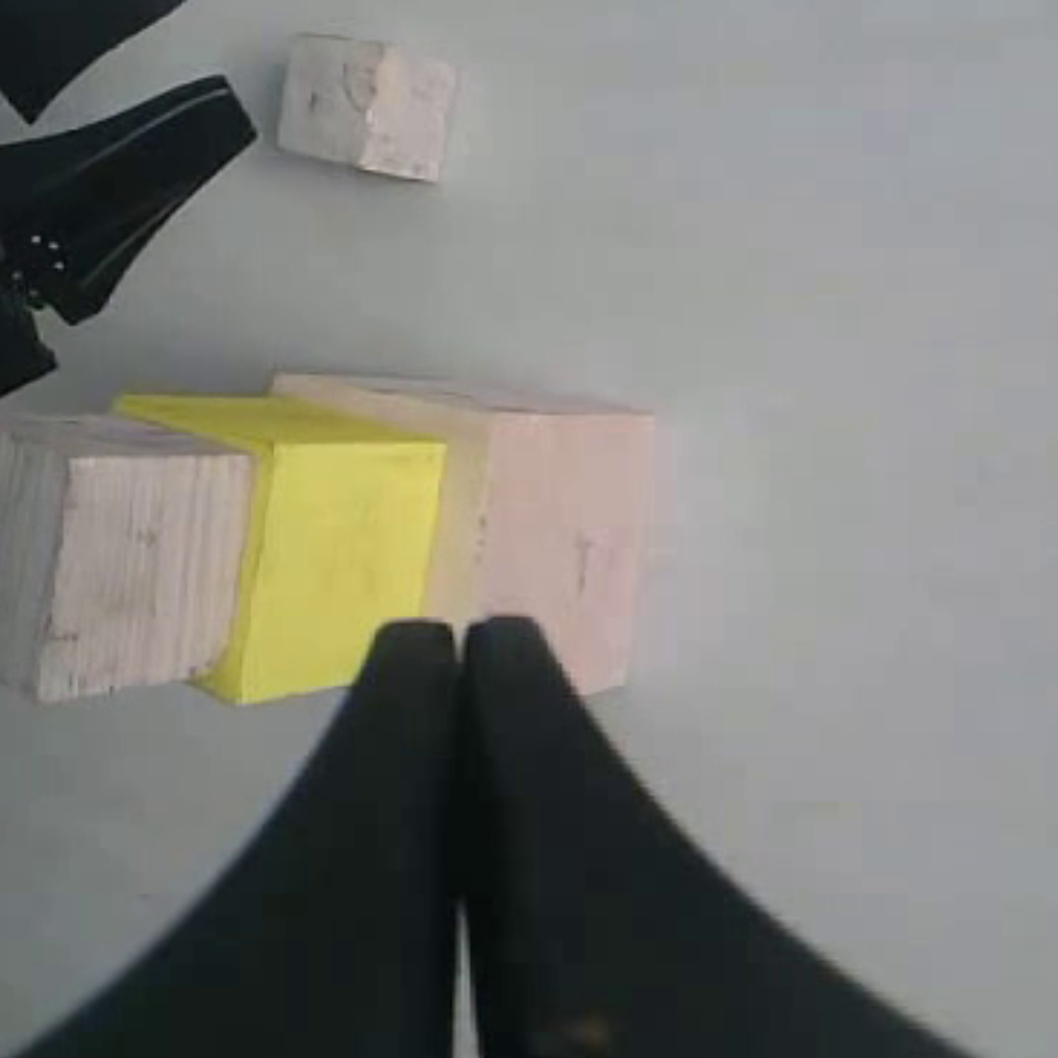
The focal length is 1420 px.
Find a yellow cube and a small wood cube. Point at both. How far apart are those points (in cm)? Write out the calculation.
Yellow cube: pixel (347, 488), depth ≈ 35.0 cm
Small wood cube: pixel (85, 537), depth ≈ 29.7 cm
Difference in the image plane ≈ 5.1 cm
Depth difference = 35.0 − 29.7 = 5.3 cm
Distance = √(difference in the image plane² + depth difference²) = √(5.1² + 5.3²) = 7.4 cm
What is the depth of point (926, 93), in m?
0.380
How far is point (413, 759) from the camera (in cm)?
9.2
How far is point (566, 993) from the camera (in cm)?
6.7
